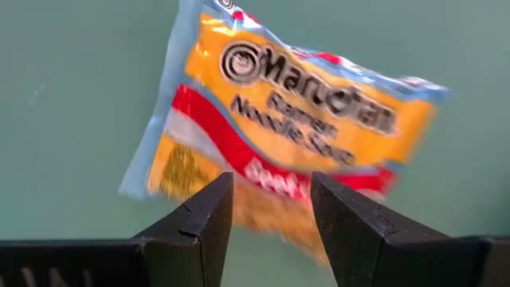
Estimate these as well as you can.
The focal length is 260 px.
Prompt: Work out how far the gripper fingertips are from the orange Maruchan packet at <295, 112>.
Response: 3.8 centimetres

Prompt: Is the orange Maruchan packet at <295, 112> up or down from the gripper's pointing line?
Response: up

